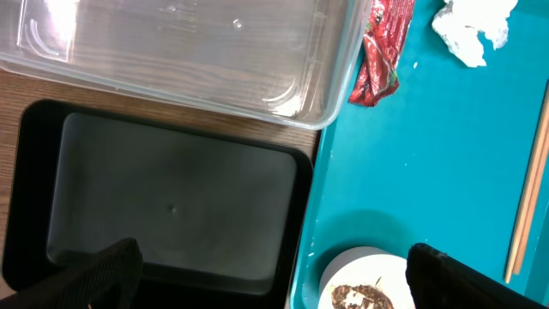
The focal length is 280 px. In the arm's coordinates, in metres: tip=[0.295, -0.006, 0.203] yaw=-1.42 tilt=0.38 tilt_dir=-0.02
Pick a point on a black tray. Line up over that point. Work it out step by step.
Black tray: pixel (171, 197)
Going straight down, the gripper lands at: (260, 171)
Offset right in the picture ≈ -0.098 m
Offset up in the picture ≈ -0.031 m
Picture right, in the arm's axes = (cos(yaw), sin(yaw)) = (cos(-1.42), sin(-1.42)) = (0.150, -0.989)
Picture up, in the arm's axes = (-sin(yaw), cos(yaw)) = (0.989, 0.150)
Move = offset right × picture right + offset up × picture up = -0.098 × (0.150, -0.989) + (-0.031) × (0.989, 0.150) = (-0.045, 0.092) m
Goal = tip + move = (0.295, -0.006) + (-0.045, 0.092) = (0.250, 0.086) m
Distance to move = √((-0.045)² + 0.092²) = 0.102 m
Lined up to begin with (within 0.02 m)? 0.102 ≥ 0.02, so no
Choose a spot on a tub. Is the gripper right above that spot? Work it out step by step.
Tub: pixel (190, 59)
Going straight down, the gripper lands at: (260, 171)
Offset right in the picture ≈ -0.074 m
Offset up in the picture ≈ 0.116 m
Picture right, in the arm's axes = (cos(yaw), sin(yaw)) = (cos(-1.42), sin(-1.42)) = (0.150, -0.989)
Picture up, in the arm's axes = (-sin(yaw), cos(yaw)) = (0.989, 0.150)
Move = offset right × picture right + offset up × picture up = -0.074 × (0.150, -0.989) + 0.116 × (0.989, 0.150) = (0.104, 0.091) m
Goal = tip + move = (0.295, -0.006) + (0.104, 0.091) = (0.399, 0.085) m
Distance to move = √(0.104² + 0.091²) = 0.138 m
Lined up (within 0.02 m)? 0.138 ≥ 0.02, so no
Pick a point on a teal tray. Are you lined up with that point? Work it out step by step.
Teal tray: pixel (429, 154)
Going straight down, the gripper lands at: (260, 171)
Offset right in the picture ≈ 0.189 m
Offset up in the picture ≈ 0.019 m
Picture right, in the arm's axes = (cos(yaw), sin(yaw)) = (cos(-1.42), sin(-1.42)) = (0.150, -0.989)
Picture up, in the arm's axes = (-sin(yaw), cos(yaw)) = (0.989, 0.150)
Move = offset right × picture right + offset up × picture up = 0.189 × (0.150, -0.989) + 0.019 × (0.989, 0.150) = (0.047, -0.184) m
Goal = tip + move = (0.295, -0.006) + (0.047, -0.184) = (0.342, -0.190) m
Distance to move = √(0.047² + (-0.184)²) = 0.190 m
Lined up (within 0.02 m)? 0.190 ≥ 0.02, so no
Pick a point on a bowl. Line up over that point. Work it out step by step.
Bowl: pixel (344, 270)
Going straight down, the gripper lands at: (260, 171)
Offset right in the picture ≈ 0.086 m
Offset up in the picture ≈ -0.100 m
Picture right, in the arm's axes = (cos(yaw), sin(yaw)) = (cos(-1.42), sin(-1.42)) = (0.150, -0.989)
Picture up, in the arm's axes = (-sin(yaw), cos(yaw)) = (0.989, 0.150)
Move = offset right × picture right + offset up × picture up = 0.086 × (0.150, -0.989) + (-0.100) × (0.989, 0.150) = (-0.086, -0.100) m
Goal = tip + move = (0.295, -0.006) + (-0.086, -0.100) = (0.209, -0.106) m
Distance to move = √((-0.086)² + (-0.100)²) = 0.132 m
Lined up to begin with (within 0.02 m)? 0.132 ≥ 0.02, so no
